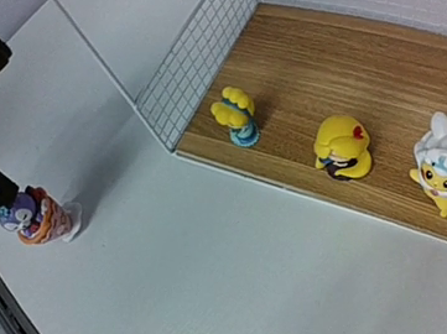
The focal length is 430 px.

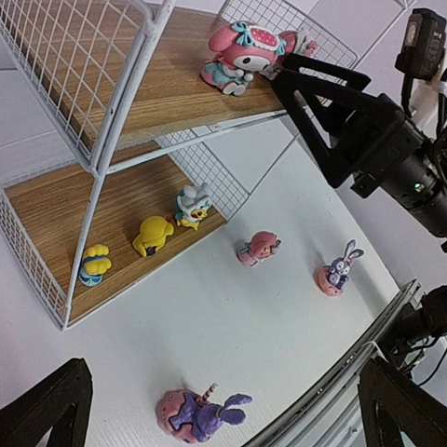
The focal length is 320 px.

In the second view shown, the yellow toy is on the left.
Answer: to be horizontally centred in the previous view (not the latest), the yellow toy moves left.
